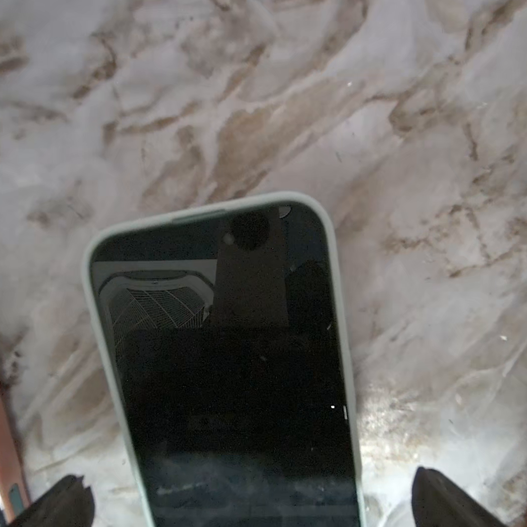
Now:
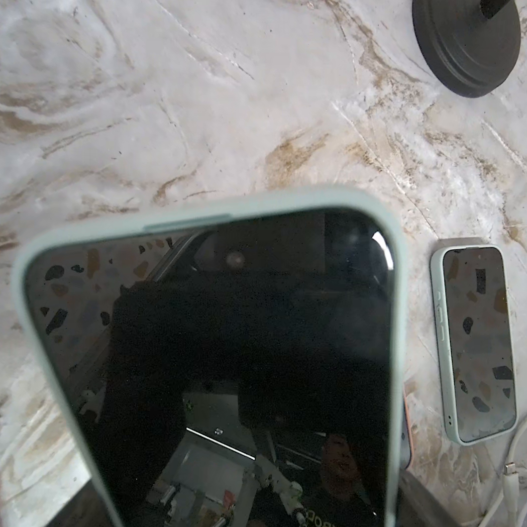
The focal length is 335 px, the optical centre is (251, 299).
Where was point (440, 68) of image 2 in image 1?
out of view
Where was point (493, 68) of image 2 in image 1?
out of view
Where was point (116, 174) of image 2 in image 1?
out of view
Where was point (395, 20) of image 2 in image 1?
out of view
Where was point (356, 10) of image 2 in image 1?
out of view
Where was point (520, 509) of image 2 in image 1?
out of view
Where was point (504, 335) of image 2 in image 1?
out of view
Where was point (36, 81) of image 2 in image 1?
out of view
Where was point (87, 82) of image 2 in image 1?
out of view
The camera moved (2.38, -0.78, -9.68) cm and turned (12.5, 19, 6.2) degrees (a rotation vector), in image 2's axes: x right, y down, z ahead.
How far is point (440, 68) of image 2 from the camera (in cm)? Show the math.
In image 1: out of view, so can't triangulate
Depth ≈ 27.9 cm
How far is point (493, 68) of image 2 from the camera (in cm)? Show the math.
In image 1: out of view, so can't triangulate
Depth ≈ 28.7 cm
